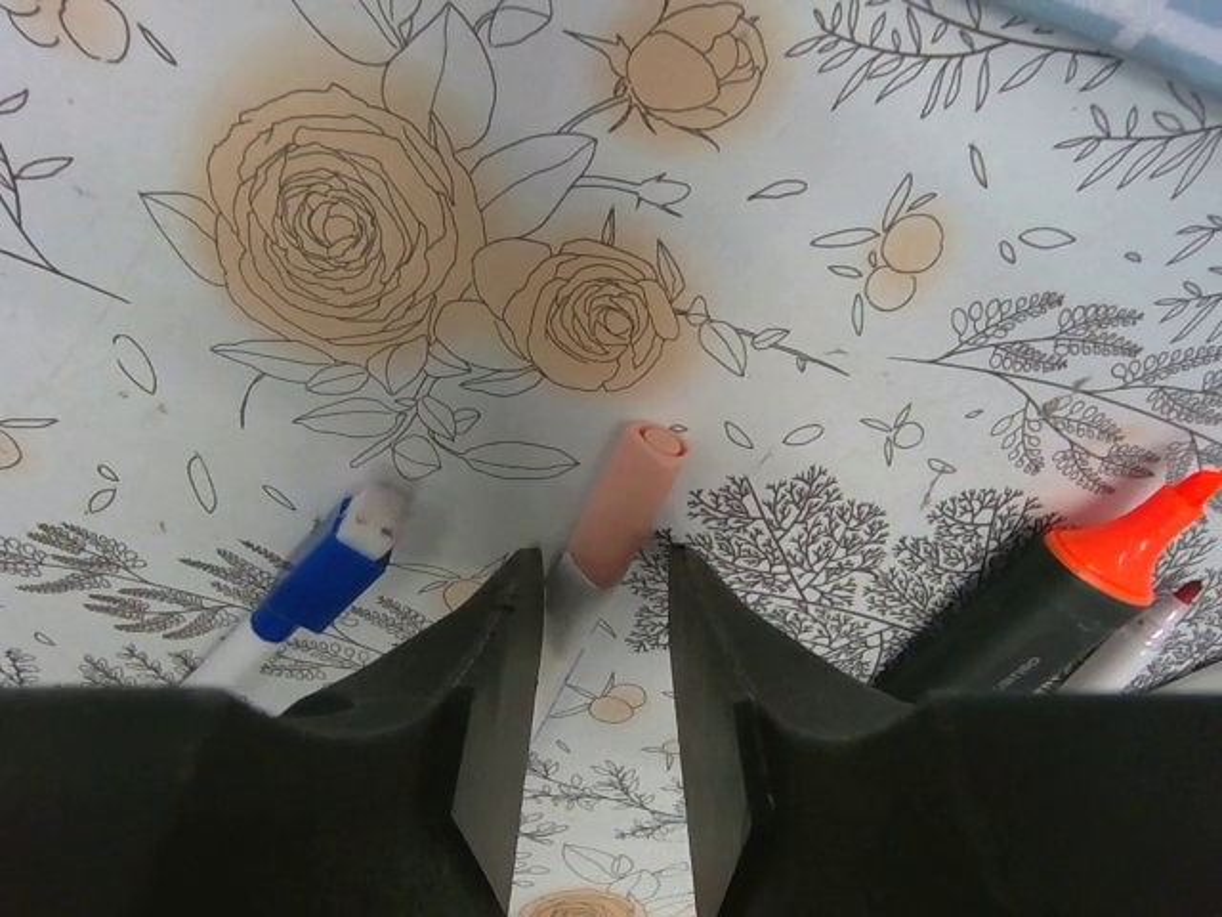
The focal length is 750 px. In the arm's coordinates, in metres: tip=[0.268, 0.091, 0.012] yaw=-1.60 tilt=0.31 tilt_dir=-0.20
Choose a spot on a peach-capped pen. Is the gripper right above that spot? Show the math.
Peach-capped pen: at (631, 495)
Spot straight below the gripper: (604, 563)
Gap right in the image: about 0.006 m
Gap up in the image: about 0.017 m
Image right, in the arm's axes = (cos(yaw), sin(yaw)) = (cos(-1.60), sin(-1.60)) = (-0.029, -1.000)
Image up, in the arm's axes = (-sin(yaw), cos(yaw)) = (1.000, -0.029)
Move = gap right * image right + gap up * image up = 0.006 * (-0.029, -1.000) + 0.017 * (1.000, -0.029) = (0.017, -0.006) m
New position = tip + move = (0.268, 0.091) + (0.017, -0.006) = (0.285, 0.085) m
Distance to move = sqrt(0.017^2 + (-0.006)^2) = 0.018 m
Lined up (within 0.02 m)? 0.018 < 0.02, so yes
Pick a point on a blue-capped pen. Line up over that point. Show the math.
Blue-capped pen: at (346, 554)
Spot straight below the gripper: (604, 563)
Gap right in the image: about -0.045 m
Gap up in the image: about 0.013 m
Image right, in the arm's axes = (cos(yaw), sin(yaw)) = (cos(-1.60), sin(-1.60)) = (-0.029, -1.000)
Image up, in the arm's axes = (-sin(yaw), cos(yaw)) = (1.000, -0.029)
Move = gap right * image right + gap up * image up = -0.045 * (-0.029, -1.000) + 0.013 * (1.000, -0.029) = (0.014, 0.045) m
New position = tip + move = (0.268, 0.091) + (0.014, 0.045) = (0.282, 0.136) m
Distance to move = sqrt(0.014^2 + 0.045^2) = 0.047 m
Lined up to begin with (within 0.02 m)? 0.047 >= 0.02, so no
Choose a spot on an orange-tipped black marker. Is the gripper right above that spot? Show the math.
Orange-tipped black marker: at (1079, 583)
Spot straight below the gripper: (604, 563)
Gap right in the image: about 0.091 m
Gap up in the image: about 0.001 m
Image right, in the arm's axes = (cos(yaw), sin(yaw)) = (cos(-1.60), sin(-1.60)) = (-0.029, -1.000)
Image up, in the arm's axes = (-sin(yaw), cos(yaw)) = (1.000, -0.029)
Move = gap right * image right + gap up * image up = 0.091 * (-0.029, -1.000) + 0.001 * (1.000, -0.029) = (-0.002, -0.091) m
New position = tip + move = (0.268, 0.091) + (-0.002, -0.091) = (0.266, 0.000) m
Distance to move = sqrt((-0.002)^2 + (-0.091)^2) = 0.091 m
Lined up (within 0.02 m)? 0.091 >= 0.02, so no
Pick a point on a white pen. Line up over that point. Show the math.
White pen: at (1135, 644)
Spot straight below the gripper: (604, 563)
Gap right in the image: about 0.118 m
Gap up in the image: about -0.026 m
Image right, in the arm's axes = (cos(yaw), sin(yaw)) = (cos(-1.60), sin(-1.60)) = (-0.029, -1.000)
Image up, in the arm's axes = (-sin(yaw), cos(yaw)) = (1.000, -0.029)
Move = gap right * image right + gap up * image up = 0.118 * (-0.029, -1.000) + (-0.026) * (1.000, -0.029) = (-0.029, -0.117) m
New position = tip + move = (0.268, 0.091) + (-0.029, -0.117) = (0.239, -0.026) m
Distance to move = sqrt((-0.029)^2 + (-0.117)^2) = 0.121 m
Lined up to begin with (within 0.02 m)? 0.121 >= 0.02, so no
